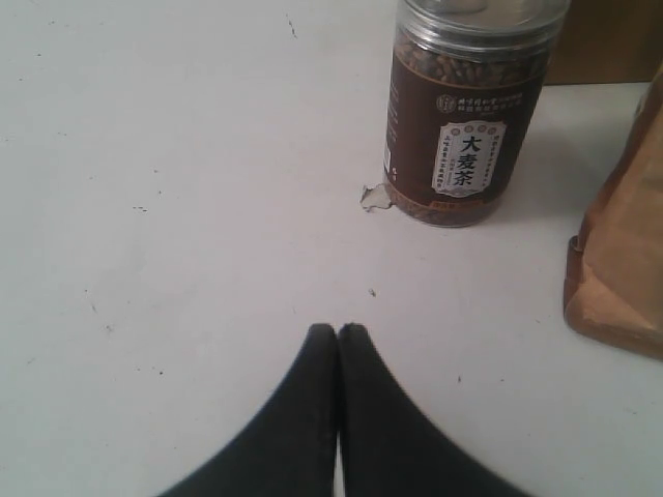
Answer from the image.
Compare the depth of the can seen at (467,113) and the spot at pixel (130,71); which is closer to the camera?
The can seen at (467,113)
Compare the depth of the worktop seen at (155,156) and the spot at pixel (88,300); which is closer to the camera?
The spot at pixel (88,300)
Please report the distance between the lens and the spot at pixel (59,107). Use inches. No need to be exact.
Around 15 inches
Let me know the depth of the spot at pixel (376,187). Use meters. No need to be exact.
Around 0.32 meters
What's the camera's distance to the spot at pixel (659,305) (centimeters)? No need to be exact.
Around 22 centimeters
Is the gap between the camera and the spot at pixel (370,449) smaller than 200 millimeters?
Yes
